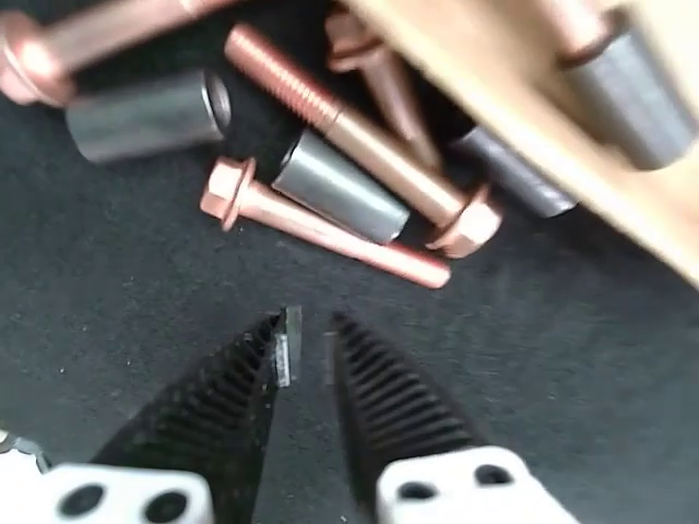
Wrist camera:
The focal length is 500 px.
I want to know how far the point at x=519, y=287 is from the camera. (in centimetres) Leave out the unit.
15.2
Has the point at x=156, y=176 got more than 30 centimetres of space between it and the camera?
No
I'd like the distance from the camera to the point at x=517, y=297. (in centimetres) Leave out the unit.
15.4
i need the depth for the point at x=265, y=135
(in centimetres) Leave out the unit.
13.7
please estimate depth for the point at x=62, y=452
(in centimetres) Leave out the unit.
21.1
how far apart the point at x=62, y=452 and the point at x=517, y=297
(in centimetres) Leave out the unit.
19.4
